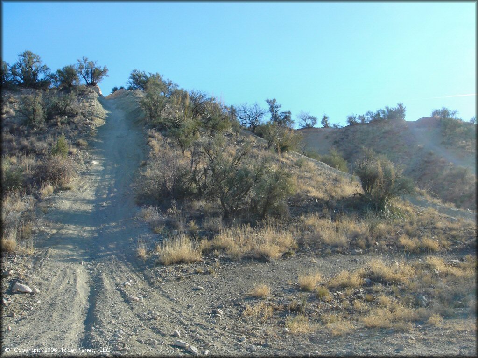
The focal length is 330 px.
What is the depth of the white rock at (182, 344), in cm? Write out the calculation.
Opposite edges: (173, 342), (188, 346)
Physical span ~ 24.1 cm
Apparent span = sqrt((188 - 173)**2 + (346 - 342)**2) = 16 px
Depth = focal length * physical span / apparent span = 330 * 24.1 / 16 = 497.1 cm
